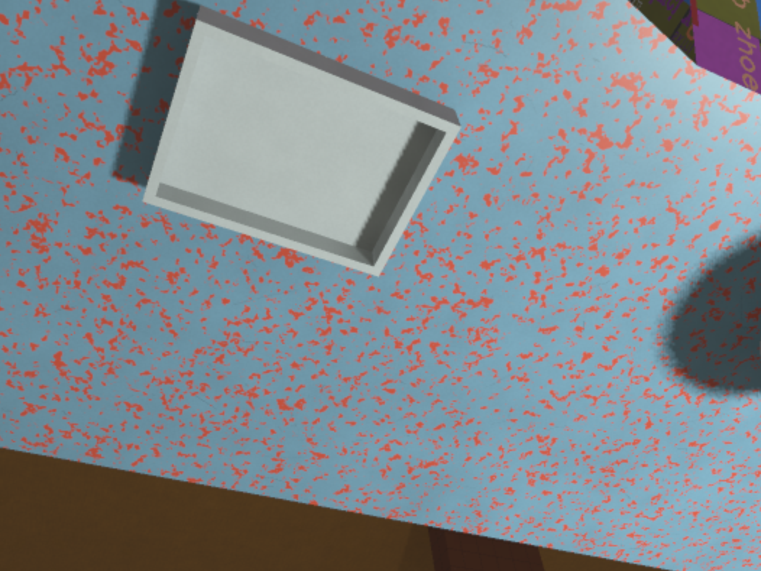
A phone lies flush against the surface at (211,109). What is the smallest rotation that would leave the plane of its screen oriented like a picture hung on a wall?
Around 90 degrees
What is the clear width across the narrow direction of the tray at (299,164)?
Around 4.8 centimeters
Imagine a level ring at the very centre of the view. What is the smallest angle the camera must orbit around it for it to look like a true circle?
Around 38 degrees
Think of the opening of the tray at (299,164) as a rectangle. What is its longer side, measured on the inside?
Around 6.7 centimeters
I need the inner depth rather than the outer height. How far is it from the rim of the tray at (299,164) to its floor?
Around 0.8 centimeters
